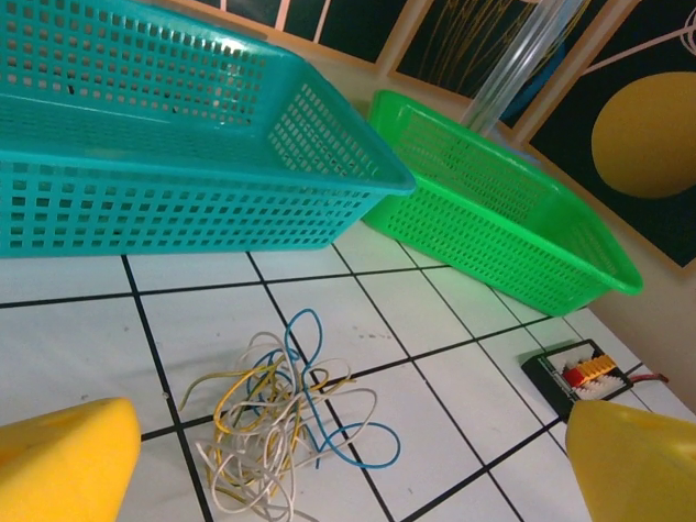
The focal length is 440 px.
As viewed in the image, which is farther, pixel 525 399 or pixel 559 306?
pixel 559 306

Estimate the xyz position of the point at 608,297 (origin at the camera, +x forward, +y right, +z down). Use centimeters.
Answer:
(67.0, 40.3, 5.6)

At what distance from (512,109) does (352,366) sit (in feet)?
2.10

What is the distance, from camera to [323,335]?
347mm

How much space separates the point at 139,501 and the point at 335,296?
0.22 metres

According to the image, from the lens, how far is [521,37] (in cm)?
72.6

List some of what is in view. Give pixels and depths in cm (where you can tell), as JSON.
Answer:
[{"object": "green basket", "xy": [490, 206]}, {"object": "cables", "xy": [283, 420]}, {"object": "teal basket", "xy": [161, 140], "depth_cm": 43.2}, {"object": "small black connector board", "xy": [584, 376], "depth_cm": 43.2}]

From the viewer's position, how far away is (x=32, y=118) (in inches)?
14.40

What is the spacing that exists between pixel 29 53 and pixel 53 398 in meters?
0.31

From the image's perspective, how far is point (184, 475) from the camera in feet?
0.74

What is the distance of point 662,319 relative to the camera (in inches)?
24.32

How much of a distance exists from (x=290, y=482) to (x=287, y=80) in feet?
1.37

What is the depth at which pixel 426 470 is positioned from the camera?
0.30 m

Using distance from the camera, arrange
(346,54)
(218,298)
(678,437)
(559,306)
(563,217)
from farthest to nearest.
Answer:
(563,217), (346,54), (559,306), (218,298), (678,437)

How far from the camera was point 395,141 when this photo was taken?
646 mm

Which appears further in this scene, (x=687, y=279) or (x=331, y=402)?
(x=687, y=279)

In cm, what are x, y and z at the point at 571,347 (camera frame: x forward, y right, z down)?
(48.2, 24.8, 9.7)

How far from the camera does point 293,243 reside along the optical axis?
1.271 feet
